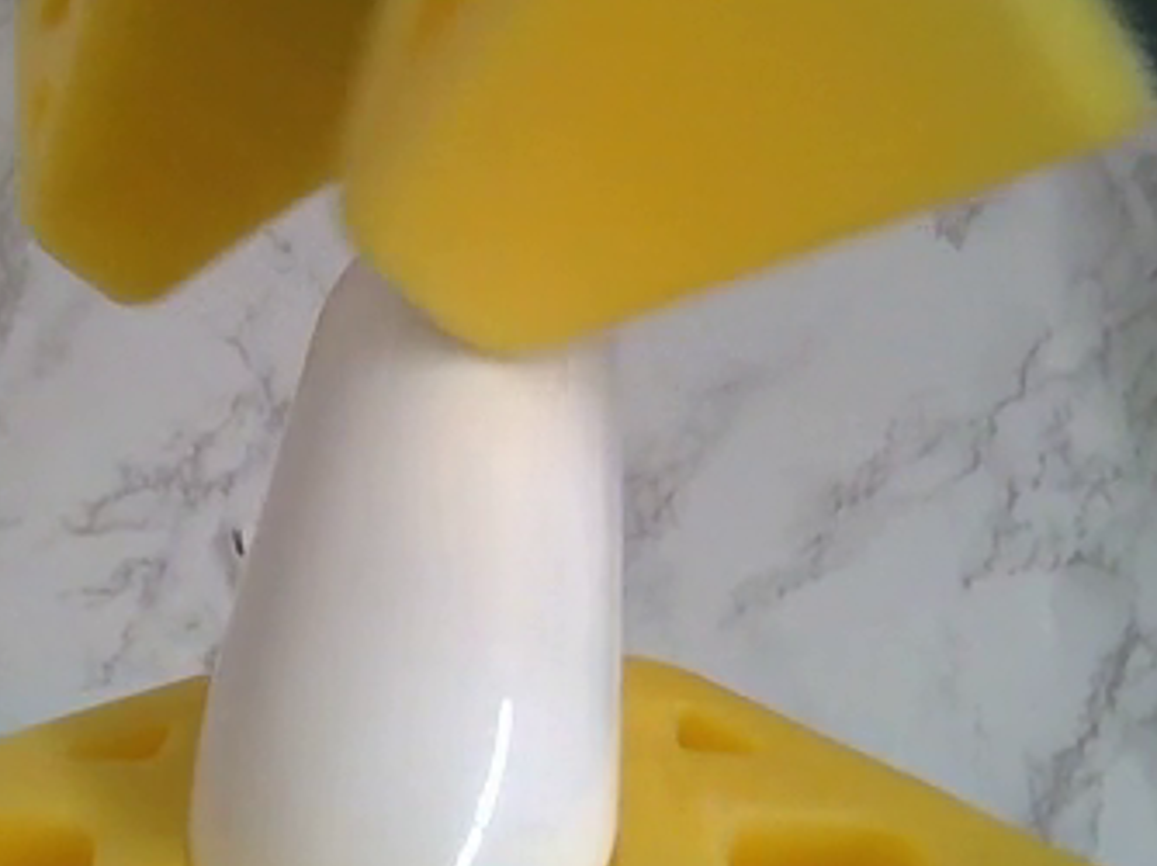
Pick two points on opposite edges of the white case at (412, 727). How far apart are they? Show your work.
Physical span ≈ 2.0 cm
Edge pixels: (215, 672), (615, 785)
Apparent span = √((615 - 215)² + (785 - 672)²) = 416 px
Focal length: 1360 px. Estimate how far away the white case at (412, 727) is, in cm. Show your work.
Distance = focal length × physical span / apparent span = 1360 × 2.0 / 416 = 6.5 cm
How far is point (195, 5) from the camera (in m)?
0.131
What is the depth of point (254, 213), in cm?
13.6
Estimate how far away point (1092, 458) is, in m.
0.473
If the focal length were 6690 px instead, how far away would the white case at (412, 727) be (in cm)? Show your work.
Distance = focal length × physical span / apparent span = 6690 × 2.0 / 416 = 32.2 cm
